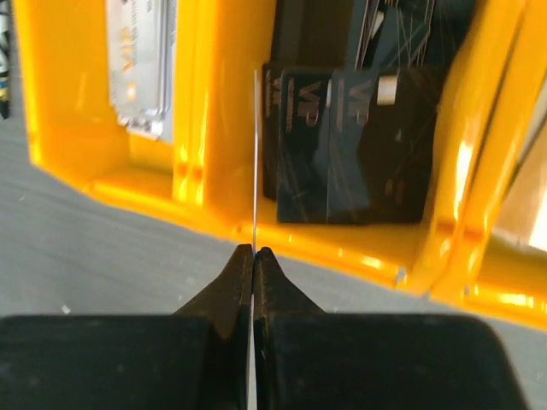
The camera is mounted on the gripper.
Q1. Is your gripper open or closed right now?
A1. It looks closed.

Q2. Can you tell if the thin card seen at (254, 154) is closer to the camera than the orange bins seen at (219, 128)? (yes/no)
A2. no

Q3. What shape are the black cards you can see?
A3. They are flat rectangles.

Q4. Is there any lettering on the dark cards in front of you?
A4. Yes, there is.

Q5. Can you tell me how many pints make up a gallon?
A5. There are eight pints in a gallon.

